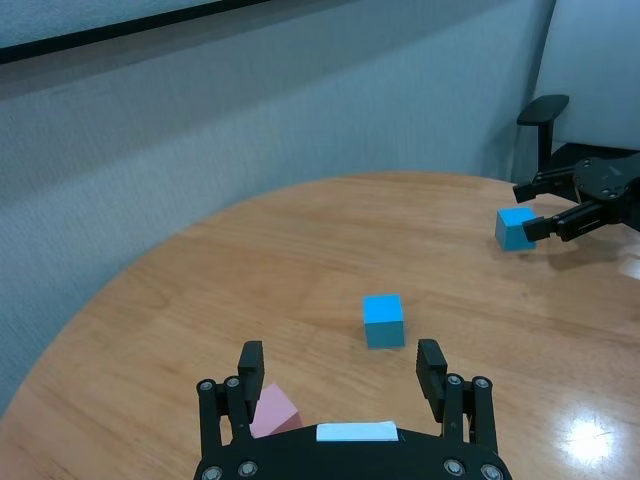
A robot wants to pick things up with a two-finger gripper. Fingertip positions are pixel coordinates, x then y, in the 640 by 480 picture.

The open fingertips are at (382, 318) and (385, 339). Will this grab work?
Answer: No

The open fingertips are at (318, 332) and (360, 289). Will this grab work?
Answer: No

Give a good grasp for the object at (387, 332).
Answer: [[353, 331], [416, 325]]

